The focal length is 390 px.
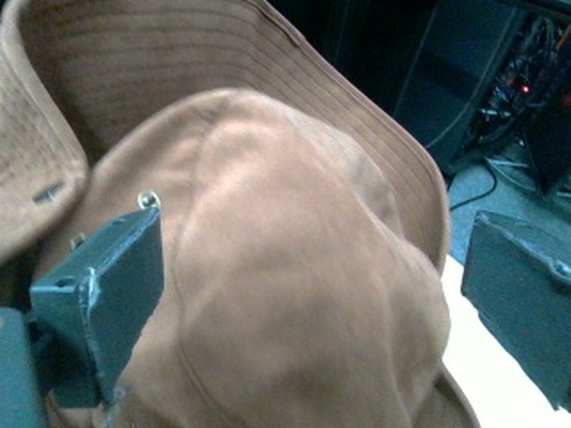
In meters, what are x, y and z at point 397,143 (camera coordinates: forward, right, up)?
(0.301, 0.086, 0.054)

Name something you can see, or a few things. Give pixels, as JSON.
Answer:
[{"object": "small brass eyelet", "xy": [148, 197]}]

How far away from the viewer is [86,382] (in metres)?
0.067

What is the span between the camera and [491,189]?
1671mm

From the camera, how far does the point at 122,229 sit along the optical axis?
8.4 cm

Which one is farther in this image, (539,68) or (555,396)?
(539,68)

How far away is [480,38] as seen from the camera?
1.235 metres

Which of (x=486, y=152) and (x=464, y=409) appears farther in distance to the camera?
(x=486, y=152)

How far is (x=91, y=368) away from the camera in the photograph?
66 mm

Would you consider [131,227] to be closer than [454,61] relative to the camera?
Yes

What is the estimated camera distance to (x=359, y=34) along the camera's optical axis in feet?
4.235

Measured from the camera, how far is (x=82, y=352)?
65 millimetres

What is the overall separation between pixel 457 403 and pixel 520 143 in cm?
204.4

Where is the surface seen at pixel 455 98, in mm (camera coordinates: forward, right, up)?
(1367, 594, 403)

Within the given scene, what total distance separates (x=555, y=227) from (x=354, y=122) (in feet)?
5.154

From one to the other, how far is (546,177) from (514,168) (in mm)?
282

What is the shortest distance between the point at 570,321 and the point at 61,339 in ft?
0.285

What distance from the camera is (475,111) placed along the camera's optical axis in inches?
54.20
